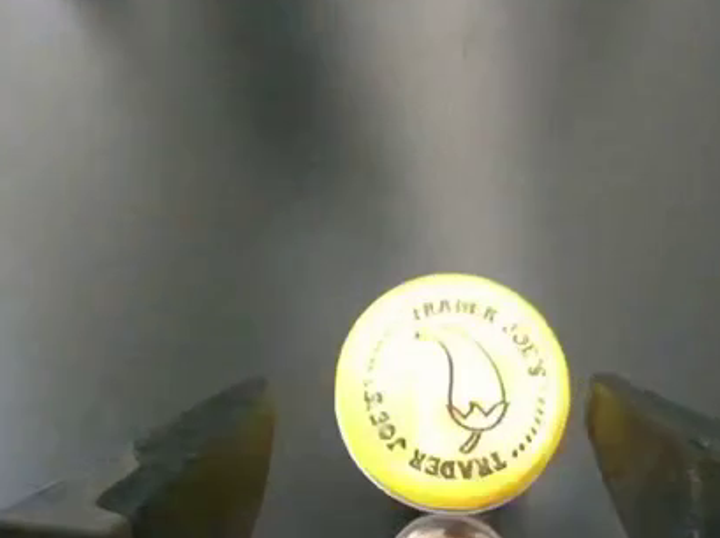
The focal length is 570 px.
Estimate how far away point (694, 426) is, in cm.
8.1
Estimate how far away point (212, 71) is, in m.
0.281
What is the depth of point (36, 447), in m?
0.229
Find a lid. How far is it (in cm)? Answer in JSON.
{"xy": [453, 370], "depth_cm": 11.7}
